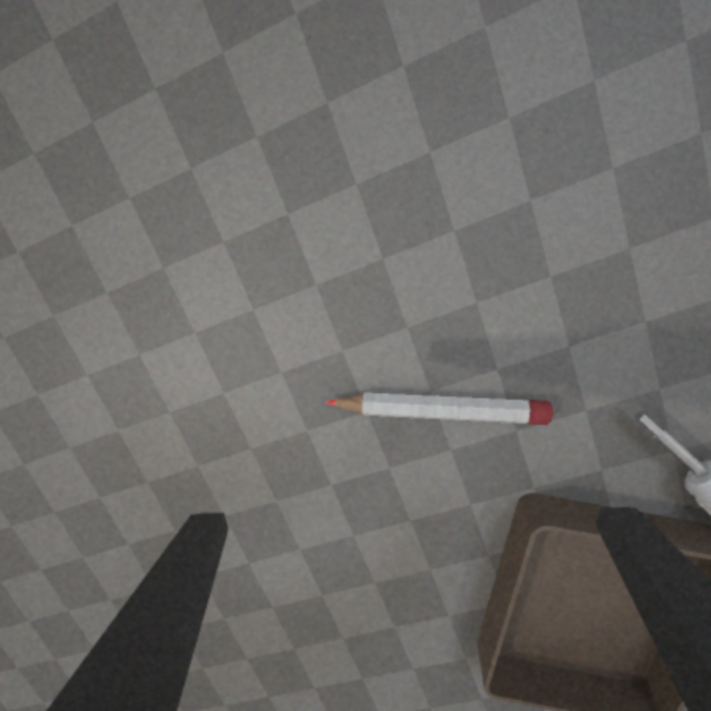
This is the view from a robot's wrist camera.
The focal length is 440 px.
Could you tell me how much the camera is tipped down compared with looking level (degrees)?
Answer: 74
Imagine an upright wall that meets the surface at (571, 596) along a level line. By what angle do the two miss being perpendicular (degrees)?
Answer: 0
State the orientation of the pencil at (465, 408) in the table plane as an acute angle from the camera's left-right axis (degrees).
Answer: 0
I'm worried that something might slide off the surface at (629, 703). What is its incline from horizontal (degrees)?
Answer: 90
